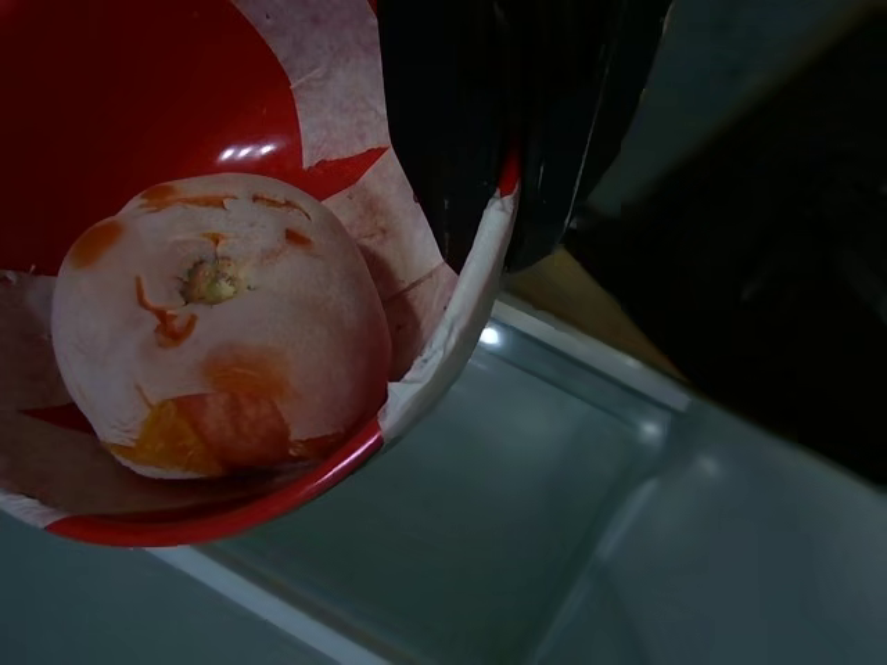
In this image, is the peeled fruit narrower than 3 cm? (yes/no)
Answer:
no
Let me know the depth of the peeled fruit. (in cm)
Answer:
9.0 cm
